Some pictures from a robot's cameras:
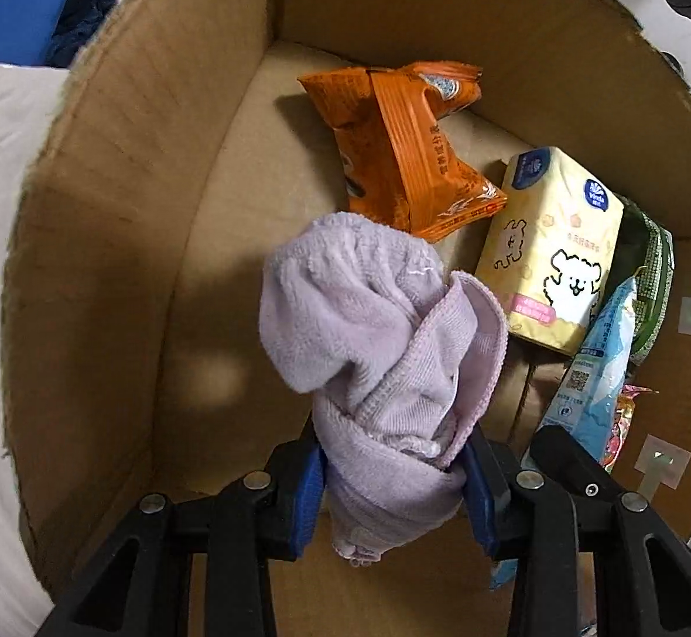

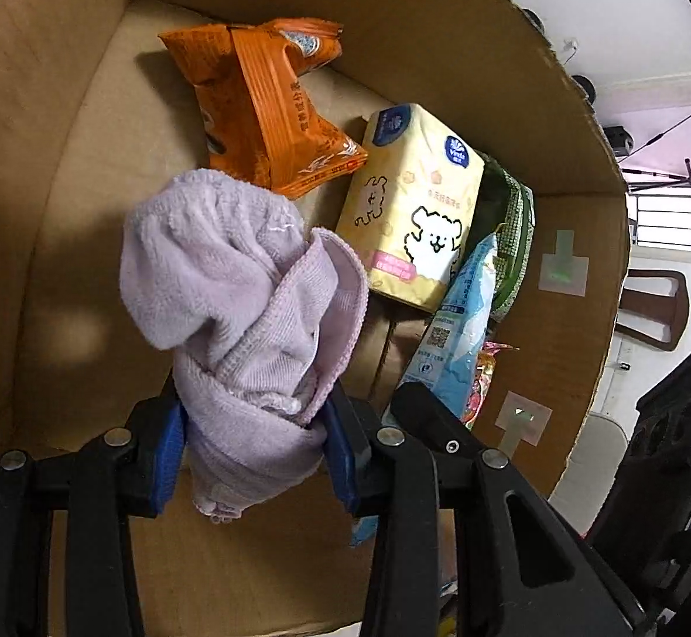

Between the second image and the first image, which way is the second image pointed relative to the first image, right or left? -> Right.
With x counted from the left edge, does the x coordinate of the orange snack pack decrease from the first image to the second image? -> Yes.
